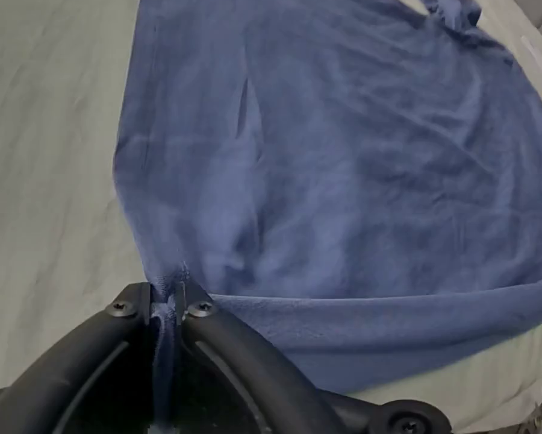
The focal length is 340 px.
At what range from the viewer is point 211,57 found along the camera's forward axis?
24.2 cm

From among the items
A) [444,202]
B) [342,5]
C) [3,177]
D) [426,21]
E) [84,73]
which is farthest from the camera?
[426,21]

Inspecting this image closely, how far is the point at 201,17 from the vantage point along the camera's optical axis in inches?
10.19

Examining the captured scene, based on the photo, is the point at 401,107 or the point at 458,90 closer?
the point at 401,107

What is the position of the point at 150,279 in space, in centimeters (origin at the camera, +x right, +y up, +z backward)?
(-6.0, -3.4, -17.0)

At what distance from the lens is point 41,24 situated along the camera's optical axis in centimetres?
19.6

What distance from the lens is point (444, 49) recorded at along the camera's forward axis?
0.426 meters

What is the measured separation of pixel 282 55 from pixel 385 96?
109mm

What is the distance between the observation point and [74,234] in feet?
0.529

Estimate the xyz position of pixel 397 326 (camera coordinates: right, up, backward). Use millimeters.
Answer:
(78, -67, -200)

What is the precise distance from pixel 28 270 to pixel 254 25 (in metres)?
0.270

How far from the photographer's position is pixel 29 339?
5.30 inches

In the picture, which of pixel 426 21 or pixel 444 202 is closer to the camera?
pixel 444 202

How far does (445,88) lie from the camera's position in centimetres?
37.2

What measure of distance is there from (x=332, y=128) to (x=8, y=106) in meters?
0.235

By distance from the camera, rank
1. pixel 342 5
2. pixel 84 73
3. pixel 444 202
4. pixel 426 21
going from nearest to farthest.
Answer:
pixel 84 73
pixel 444 202
pixel 342 5
pixel 426 21

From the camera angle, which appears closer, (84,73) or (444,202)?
(84,73)

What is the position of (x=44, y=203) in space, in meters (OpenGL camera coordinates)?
(-0.122, 0.003, -0.159)

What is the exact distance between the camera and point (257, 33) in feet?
0.906

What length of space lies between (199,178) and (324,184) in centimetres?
8.5

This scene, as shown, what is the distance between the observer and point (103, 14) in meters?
0.223

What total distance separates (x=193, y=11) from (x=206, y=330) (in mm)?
276

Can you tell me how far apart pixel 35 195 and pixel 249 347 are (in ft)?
0.495
